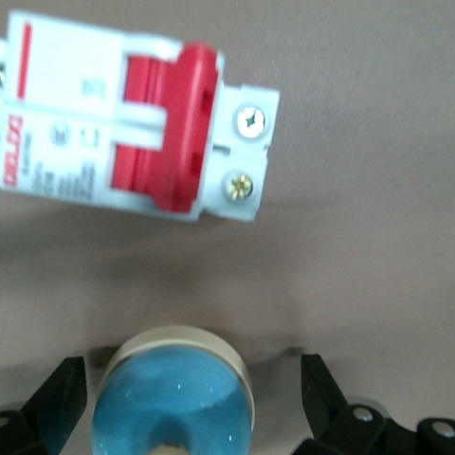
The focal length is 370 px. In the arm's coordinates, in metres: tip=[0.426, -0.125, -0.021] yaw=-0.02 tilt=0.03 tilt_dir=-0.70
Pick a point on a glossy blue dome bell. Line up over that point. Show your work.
Glossy blue dome bell: pixel (173, 403)
Going straight down, the gripper lands at: (193, 362)
Offset right in the image ~ -0.005 m
Offset up in the image ~ 0.010 m (measured parallel to the ground, though from here the point appears below the landing spot)
Image right, in the arm's axes = (cos(yaw), sin(yaw)) = (cos(-0.02), sin(-0.02)) = (1.000, -0.020)
Image up, in the arm's axes = (-sin(yaw), cos(yaw)) = (0.020, 1.000)
Move = offset right * image right + offset up * image up = -0.005 * (1.000, -0.020) + 0.010 * (0.020, 1.000) = (-0.005, 0.010) m
Target = tip + move = (0.426, -0.125) + (-0.005, 0.010) = (0.421, -0.115) m
Distance to move = sqrt((-0.005)**2 + 0.010**2) = 0.011 m
Lined up before the move (within 0.02 m)? 0.011 < 0.02, so yes
